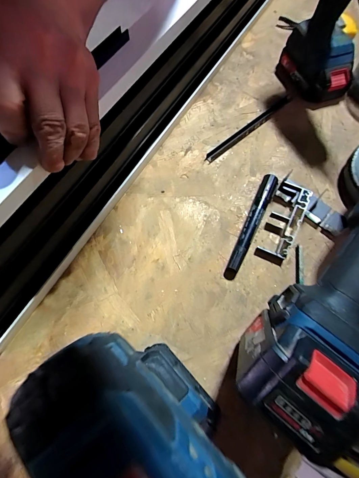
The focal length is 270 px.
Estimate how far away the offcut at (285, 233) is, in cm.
33.0
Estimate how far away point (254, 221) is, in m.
0.326
